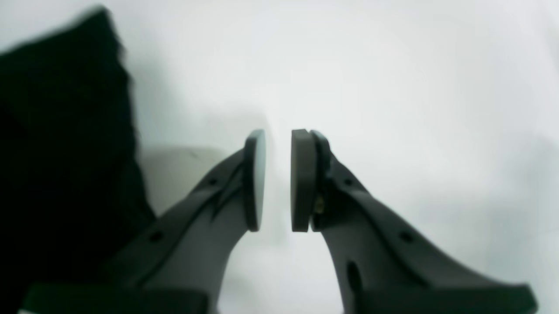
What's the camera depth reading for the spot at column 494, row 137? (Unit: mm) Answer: 165 mm.
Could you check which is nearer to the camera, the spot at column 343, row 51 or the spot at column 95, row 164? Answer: The spot at column 95, row 164.
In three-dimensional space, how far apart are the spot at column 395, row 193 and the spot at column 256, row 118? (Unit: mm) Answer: 102 mm.
